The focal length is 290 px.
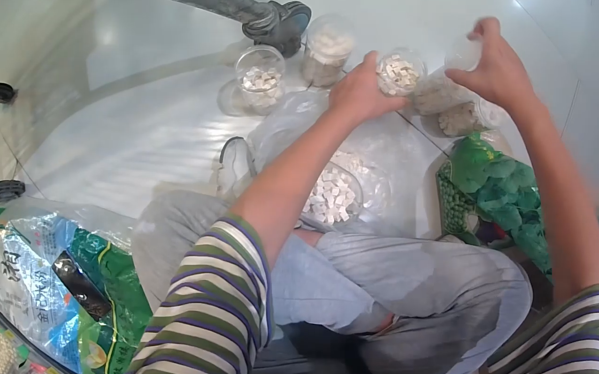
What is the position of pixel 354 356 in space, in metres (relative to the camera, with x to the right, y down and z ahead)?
(0.087, 0.294, 0.434)

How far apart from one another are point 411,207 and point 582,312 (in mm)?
394

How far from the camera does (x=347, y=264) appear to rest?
1.421 ft

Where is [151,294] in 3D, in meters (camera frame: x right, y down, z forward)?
(-0.194, 0.130, 0.315)

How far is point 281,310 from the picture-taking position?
0.363 meters

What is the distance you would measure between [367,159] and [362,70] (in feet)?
0.569

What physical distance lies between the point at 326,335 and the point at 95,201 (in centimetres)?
59.1

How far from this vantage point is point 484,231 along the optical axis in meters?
0.432

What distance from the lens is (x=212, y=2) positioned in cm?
28.7

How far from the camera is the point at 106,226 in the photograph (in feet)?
1.545

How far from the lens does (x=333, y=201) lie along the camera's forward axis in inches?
18.78

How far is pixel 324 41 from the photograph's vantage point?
41.1cm

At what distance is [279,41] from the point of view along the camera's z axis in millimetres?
440

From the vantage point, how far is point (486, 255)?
36.3cm

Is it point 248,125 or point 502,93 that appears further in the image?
point 248,125

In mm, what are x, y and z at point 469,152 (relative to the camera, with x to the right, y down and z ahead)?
(309, -70, 462)

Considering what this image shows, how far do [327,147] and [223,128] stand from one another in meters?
0.260

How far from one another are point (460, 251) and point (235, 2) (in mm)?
482

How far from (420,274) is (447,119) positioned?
31.4 cm
